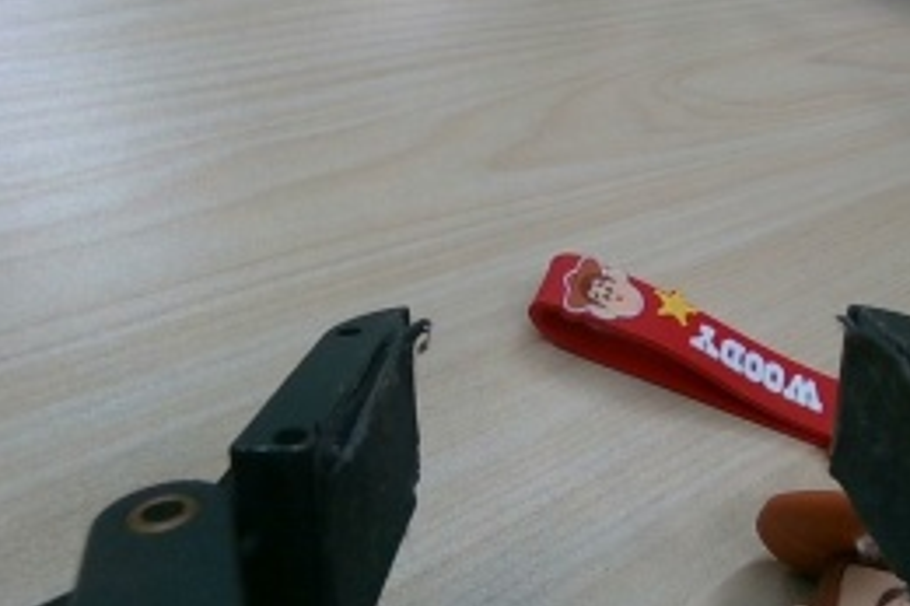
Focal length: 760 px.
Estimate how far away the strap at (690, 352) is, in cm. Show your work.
Physical size ~ 1.7 cm
Edge pixels: (674, 390), (706, 316)
Apparent size = sqrt((706 - 674)**2 + (390 - 316)**2) = 81 px
Depth = focal length * physical size / apparent size = 760 * 1.7 / 81 = 16.0 cm
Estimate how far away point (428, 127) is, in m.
0.21
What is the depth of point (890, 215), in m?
0.23
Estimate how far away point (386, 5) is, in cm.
25.2
